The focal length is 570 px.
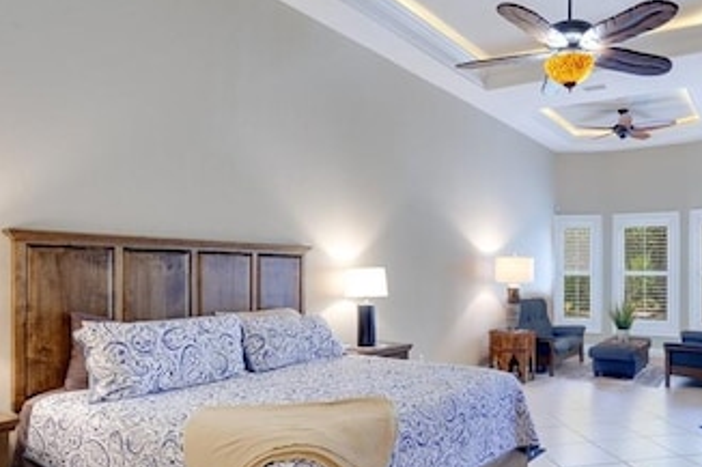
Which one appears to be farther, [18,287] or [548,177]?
[548,177]

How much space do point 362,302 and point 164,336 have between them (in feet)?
7.00

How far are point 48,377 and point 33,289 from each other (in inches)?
17.9

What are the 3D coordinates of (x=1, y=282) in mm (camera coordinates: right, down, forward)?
(-1609, 255, 3199)

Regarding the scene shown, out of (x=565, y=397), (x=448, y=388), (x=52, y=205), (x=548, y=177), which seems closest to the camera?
(x=448, y=388)

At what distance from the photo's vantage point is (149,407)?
2656mm

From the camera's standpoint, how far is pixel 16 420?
2.76 meters

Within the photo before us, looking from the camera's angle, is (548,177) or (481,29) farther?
(548,177)

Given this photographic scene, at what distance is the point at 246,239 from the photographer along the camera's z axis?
4264 mm

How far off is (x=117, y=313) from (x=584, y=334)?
6799 millimetres

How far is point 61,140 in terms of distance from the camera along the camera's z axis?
3.42 metres

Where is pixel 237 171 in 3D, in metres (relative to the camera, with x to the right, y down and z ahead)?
(-0.71, -0.41, 4.22)

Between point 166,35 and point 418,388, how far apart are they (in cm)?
262

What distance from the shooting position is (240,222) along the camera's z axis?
423 cm

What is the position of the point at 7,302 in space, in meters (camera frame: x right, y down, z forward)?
(-1.59, 0.35, 3.21)

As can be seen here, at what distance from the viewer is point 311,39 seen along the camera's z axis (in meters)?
4.71

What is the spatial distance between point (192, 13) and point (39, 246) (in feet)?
5.55

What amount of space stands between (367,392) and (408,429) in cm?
46

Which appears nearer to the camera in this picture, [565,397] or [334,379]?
[334,379]

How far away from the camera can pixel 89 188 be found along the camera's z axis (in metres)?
3.51

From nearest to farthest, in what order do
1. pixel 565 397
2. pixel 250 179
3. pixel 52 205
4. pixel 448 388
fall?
pixel 448 388 < pixel 52 205 < pixel 250 179 < pixel 565 397

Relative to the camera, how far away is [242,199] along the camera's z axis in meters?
4.25

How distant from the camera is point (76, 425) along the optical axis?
270 cm
